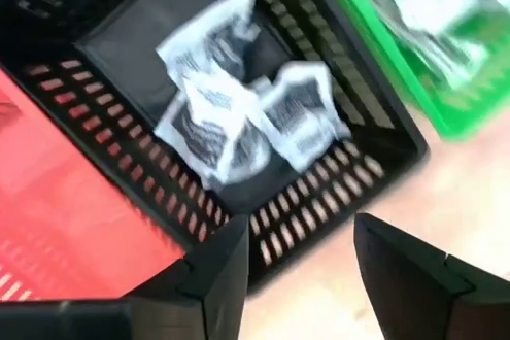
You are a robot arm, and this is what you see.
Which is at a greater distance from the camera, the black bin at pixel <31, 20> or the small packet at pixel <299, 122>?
the small packet
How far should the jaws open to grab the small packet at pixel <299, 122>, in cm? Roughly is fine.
4 cm
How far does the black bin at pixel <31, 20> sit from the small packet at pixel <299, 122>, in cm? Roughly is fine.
12 cm
